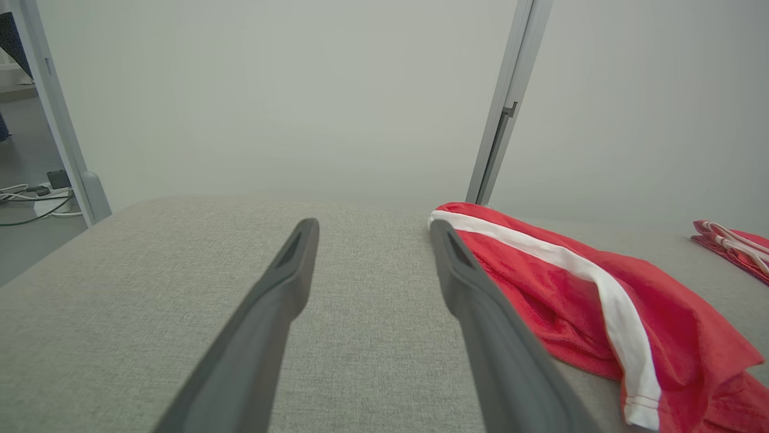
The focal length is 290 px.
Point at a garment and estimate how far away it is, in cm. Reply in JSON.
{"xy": [615, 317], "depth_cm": 21.0}
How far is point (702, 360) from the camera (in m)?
0.18
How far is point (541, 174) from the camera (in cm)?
72.4
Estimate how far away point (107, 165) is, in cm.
71.3
